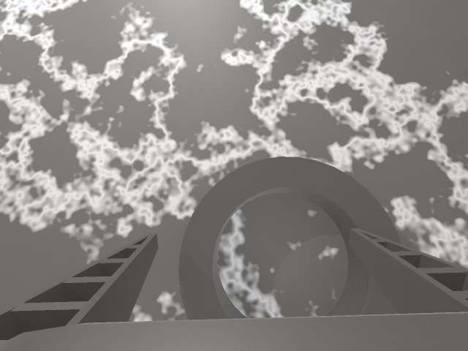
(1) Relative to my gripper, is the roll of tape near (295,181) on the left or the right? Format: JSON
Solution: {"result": "right"}
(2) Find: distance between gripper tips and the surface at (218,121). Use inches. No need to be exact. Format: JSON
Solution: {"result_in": 3}
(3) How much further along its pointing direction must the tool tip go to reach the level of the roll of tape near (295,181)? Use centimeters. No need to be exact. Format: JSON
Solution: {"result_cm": 2}
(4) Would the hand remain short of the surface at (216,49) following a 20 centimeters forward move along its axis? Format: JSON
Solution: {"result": false}
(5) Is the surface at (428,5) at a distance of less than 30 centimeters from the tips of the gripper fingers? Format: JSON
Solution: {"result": true}
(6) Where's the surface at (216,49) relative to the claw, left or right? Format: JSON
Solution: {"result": "left"}
